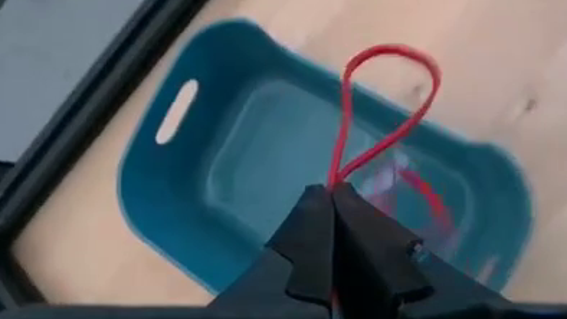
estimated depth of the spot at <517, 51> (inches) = 9
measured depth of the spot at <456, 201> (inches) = 9
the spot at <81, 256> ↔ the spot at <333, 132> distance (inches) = 7
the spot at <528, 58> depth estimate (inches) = 9
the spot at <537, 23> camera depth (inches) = 9
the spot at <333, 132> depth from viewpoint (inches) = 9
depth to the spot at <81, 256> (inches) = 11
